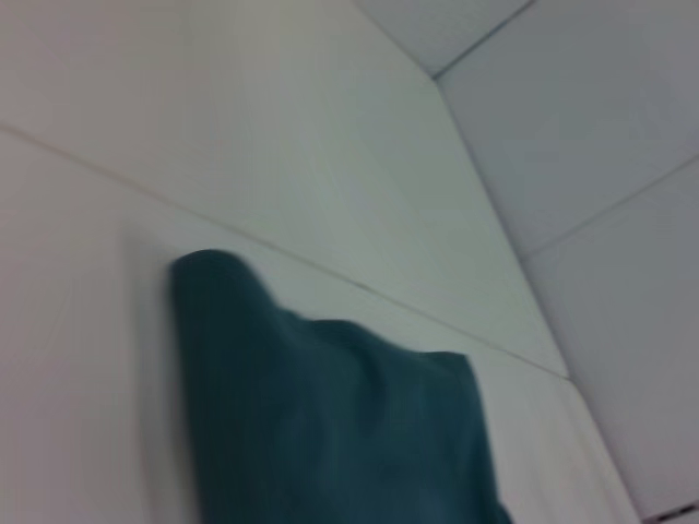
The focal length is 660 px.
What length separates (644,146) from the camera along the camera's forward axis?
892 mm

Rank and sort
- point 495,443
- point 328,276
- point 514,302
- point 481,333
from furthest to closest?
point 514,302 > point 481,333 > point 495,443 > point 328,276

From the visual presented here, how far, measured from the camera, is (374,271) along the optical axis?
1.869 ft

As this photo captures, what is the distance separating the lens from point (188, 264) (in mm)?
361

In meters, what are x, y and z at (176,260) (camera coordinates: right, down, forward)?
(-0.092, -0.003, 0.372)

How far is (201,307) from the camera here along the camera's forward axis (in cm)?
34.1

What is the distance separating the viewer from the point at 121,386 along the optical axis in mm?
300

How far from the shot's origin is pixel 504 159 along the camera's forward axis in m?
1.03

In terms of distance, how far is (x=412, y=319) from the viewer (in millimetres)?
580

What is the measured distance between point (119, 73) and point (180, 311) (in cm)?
18.0

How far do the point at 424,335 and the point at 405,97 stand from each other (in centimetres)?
47.4

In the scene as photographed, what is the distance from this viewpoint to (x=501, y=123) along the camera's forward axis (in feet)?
3.44

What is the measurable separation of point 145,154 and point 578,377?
681mm

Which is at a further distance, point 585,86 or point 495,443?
point 585,86

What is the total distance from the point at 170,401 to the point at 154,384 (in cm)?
1.1

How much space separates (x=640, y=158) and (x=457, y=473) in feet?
2.06

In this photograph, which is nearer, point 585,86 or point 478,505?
point 478,505

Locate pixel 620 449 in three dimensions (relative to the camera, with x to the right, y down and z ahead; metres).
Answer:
(0.345, 0.227, 0.832)

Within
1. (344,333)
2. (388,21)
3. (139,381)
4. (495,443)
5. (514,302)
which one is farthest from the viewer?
(388,21)

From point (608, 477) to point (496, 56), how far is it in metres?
0.66

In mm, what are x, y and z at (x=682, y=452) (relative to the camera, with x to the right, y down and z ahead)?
(398, 218, 787)

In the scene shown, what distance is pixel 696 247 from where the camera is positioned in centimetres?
82.5

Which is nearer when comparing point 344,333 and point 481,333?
point 344,333
